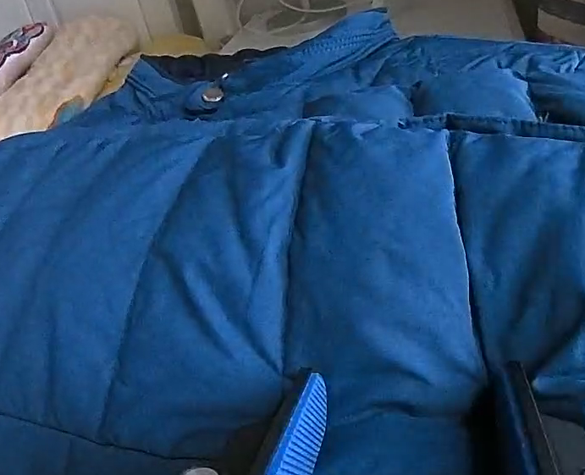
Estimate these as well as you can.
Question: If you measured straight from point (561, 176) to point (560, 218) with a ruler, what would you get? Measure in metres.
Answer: 0.016 metres.

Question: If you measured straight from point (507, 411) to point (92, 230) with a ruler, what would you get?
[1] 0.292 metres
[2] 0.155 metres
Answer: 2

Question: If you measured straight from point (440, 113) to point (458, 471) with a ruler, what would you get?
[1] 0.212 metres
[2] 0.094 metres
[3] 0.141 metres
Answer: 3

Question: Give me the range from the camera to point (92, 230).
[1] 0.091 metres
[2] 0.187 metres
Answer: 2

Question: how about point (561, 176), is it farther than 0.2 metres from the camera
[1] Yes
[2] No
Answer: 2

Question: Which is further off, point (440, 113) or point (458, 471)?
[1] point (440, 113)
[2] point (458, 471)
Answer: 1

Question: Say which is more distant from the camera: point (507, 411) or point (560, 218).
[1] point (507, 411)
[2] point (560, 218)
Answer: 2

